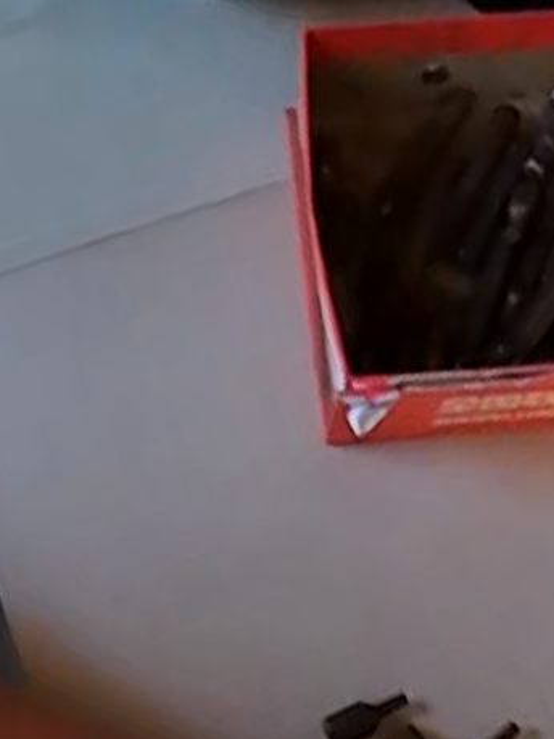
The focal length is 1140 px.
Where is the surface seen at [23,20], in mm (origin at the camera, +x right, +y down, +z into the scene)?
(-109, -150, 497)

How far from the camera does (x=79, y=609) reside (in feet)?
1.38

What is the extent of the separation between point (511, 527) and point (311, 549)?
0.07 m

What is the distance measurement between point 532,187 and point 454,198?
30mm

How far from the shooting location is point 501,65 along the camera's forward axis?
458mm

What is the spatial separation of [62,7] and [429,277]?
0.659 feet

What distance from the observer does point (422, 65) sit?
0.45 m

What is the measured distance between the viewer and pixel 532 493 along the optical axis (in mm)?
419

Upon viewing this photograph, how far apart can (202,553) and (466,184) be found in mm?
175

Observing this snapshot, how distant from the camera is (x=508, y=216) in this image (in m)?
0.44

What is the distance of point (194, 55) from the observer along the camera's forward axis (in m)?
0.48

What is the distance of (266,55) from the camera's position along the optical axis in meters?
0.47

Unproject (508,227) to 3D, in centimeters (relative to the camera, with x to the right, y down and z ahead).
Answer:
(8.7, -5.3, 43.5)

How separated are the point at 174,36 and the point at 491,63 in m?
0.13

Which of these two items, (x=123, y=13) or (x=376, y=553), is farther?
(x=123, y=13)

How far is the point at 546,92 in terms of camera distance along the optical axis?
0.47 m

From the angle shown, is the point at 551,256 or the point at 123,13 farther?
the point at 123,13

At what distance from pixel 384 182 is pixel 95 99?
13.1cm

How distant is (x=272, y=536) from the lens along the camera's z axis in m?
0.43

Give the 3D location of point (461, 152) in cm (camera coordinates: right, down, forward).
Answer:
(7.2, -8.5, 45.2)
